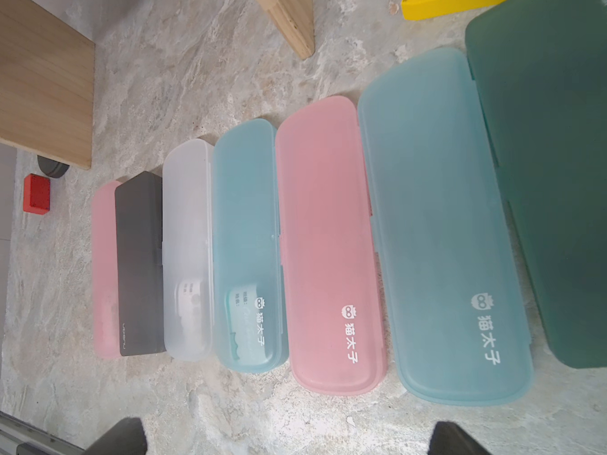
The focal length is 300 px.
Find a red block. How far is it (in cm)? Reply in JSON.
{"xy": [36, 183], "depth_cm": 53.3}
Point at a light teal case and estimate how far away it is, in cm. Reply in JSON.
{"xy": [249, 335], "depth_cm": 27.3}
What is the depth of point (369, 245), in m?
0.223
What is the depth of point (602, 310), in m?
0.150
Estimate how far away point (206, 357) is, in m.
0.322
